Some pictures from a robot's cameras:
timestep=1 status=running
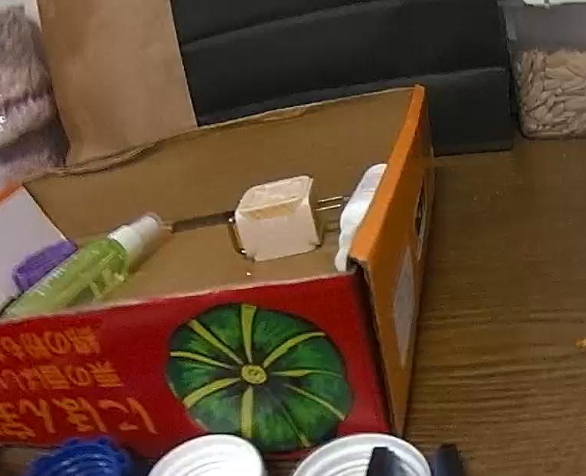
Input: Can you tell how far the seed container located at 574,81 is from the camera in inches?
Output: 15.0 inches
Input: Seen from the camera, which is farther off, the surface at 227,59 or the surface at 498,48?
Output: the surface at 227,59
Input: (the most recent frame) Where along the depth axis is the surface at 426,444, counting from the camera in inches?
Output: 6.9 inches
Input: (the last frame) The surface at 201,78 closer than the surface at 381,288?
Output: no
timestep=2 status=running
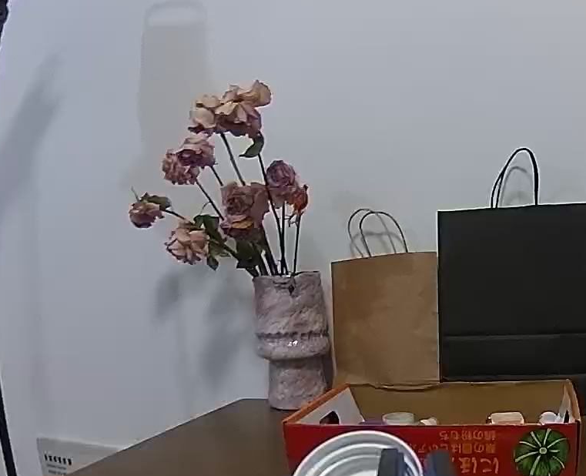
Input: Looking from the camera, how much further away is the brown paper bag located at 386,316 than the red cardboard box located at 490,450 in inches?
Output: 17.0 inches
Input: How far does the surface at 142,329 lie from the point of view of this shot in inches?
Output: 51.3 inches
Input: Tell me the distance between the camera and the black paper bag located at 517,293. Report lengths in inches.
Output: 32.4 inches
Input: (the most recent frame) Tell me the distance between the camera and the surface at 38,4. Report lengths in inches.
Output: 62.1 inches
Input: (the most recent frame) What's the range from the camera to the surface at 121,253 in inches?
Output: 52.8 inches
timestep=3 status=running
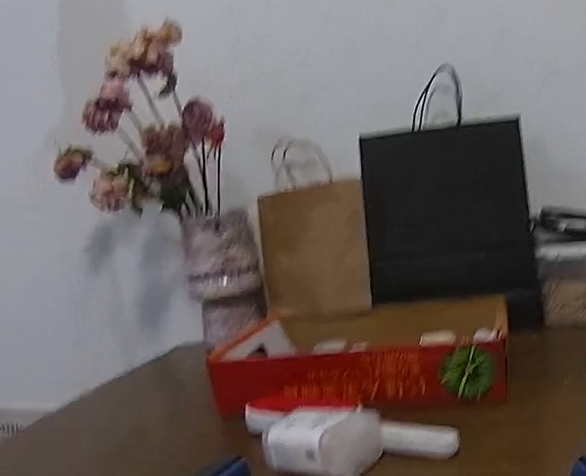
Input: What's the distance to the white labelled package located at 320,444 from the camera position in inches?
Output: 16.8 inches
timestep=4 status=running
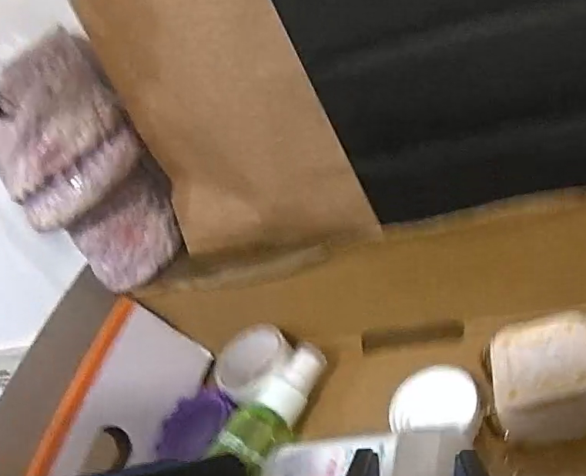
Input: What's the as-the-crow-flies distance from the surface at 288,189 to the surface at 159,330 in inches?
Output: 5.5 inches
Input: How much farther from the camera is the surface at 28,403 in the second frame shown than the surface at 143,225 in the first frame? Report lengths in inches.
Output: 44.6 inches
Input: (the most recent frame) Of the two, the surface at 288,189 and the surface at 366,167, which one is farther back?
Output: the surface at 288,189
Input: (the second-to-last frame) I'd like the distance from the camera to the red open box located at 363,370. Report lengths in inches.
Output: 22.5 inches
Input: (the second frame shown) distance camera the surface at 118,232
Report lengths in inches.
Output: 53.0 inches
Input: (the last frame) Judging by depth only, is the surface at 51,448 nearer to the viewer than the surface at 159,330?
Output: yes
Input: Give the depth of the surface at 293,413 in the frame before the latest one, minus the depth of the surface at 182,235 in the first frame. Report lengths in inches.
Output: 3.1 inches
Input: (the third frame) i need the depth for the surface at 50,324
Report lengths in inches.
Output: 51.9 inches
